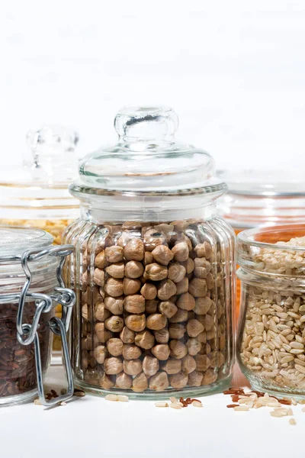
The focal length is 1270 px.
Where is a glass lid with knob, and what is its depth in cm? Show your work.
Pixel: (148, 159)
Edges: (82, 159), (213, 162)
Size in pixels = √((213 - 82)² + (162 - 159)²) = 131 px
Real size ≈ 6.0 cm
Distance = focal length × real size / size in pixels = 1270 × 6.0 / 131 = 58.2 cm
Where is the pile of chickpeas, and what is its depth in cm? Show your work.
Pixel: (152, 308)
Edges: (149, 388), (154, 224)
Size in pixels = √((154 - 149)² + (388 - 224)²) = 164 px
Real size ≈ 7.4 cm
Distance = focal length × real size / size in pixels = 1270 × 7.4 / 164 = 57.3 cm
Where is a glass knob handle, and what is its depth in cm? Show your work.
Pixel: (146, 124)
Edges: (114, 124), (178, 123)
Size in pixels = √((178 - 114)² + (124 - 123)²) = 64 px
Real size ≈ 3.0 cm
Distance = focal length × real size / size in pixels = 1270 × 3.0 / 64 = 59.5 cm
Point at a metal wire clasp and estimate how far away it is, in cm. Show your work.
Pixel: (46, 308)
Edges: (44, 249), (50, 405)
Size in pixels = √((50 - 44)² + (405 - 249)²) = 156 px
Real size ≈ 6.9 cm
Distance = focal length × real size / size in pixels = 1270 × 6.9 / 156 = 56.2 cm
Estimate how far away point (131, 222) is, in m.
0.57
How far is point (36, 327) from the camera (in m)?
0.56
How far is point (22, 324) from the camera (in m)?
0.56
